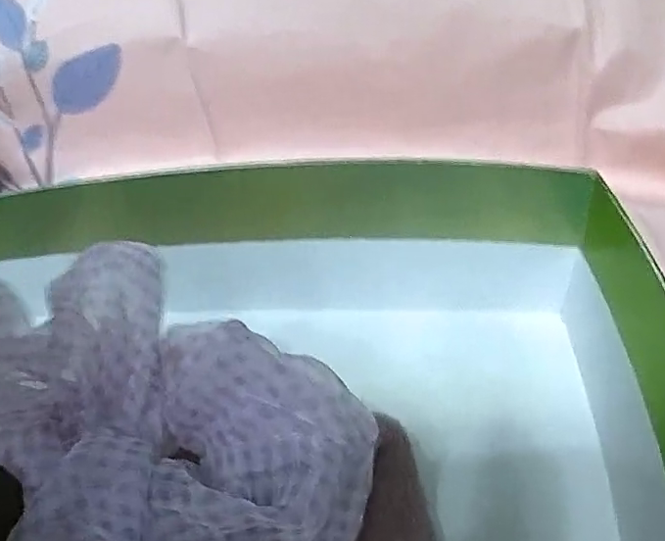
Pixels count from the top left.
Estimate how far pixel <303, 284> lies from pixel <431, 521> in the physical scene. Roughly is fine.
Taking depth into account, pixel <431, 521> and pixel <303, 284> are 11 centimetres apart.
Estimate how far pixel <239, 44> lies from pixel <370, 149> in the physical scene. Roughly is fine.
Taking depth into account, pixel <370, 149> and pixel <239, 44> are 10 centimetres apart.
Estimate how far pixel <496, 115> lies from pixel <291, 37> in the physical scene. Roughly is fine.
Taking depth into account, pixel <291, 37> and pixel <496, 115> are 13 centimetres apart.
